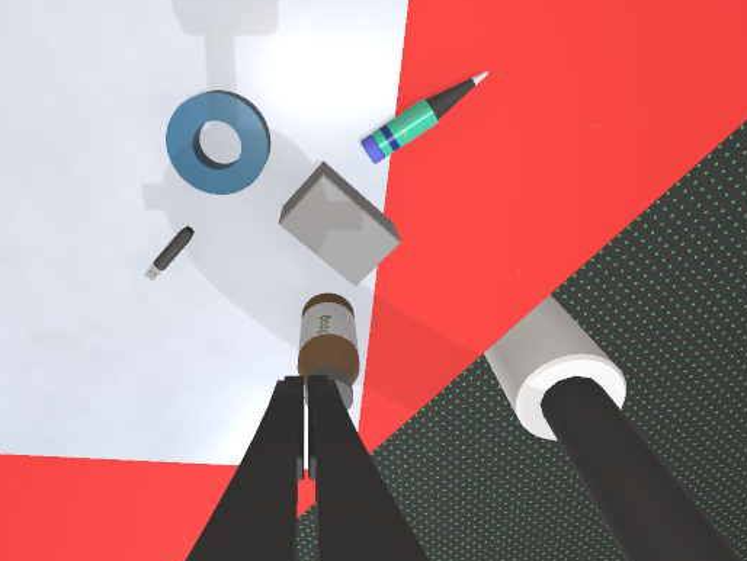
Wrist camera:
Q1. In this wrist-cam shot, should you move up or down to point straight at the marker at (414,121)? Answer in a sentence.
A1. In my own camera frame, to point at the marker at (414,121) I have to go up.

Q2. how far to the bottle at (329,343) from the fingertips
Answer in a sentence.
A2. The straight-line distance between the gripper tips and the bottle at (329,343) is 170 millimetres.

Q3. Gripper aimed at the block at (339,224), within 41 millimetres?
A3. Yes.

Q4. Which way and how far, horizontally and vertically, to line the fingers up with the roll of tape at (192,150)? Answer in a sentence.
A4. The lateral and vertical move bringing the gripper in line with the roll of tape at (192,150) is 74 millimetres left and 22 millimetres up.

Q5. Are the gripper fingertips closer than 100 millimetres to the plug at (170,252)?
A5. No.

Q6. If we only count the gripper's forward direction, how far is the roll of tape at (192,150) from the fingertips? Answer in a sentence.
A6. Counting only the direction the gripper points, the roll of tape at (192,150) is ahead of the jaw tips by 200 millimetres.

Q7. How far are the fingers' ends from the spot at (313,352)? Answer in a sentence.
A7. The gap from the gripper tips to the spot at (313,352) is around 169 millimetres.

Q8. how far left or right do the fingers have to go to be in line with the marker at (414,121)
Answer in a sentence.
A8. The sideways correction needed to align the end effector with the marker at (414,121) is 71 millimetres right.

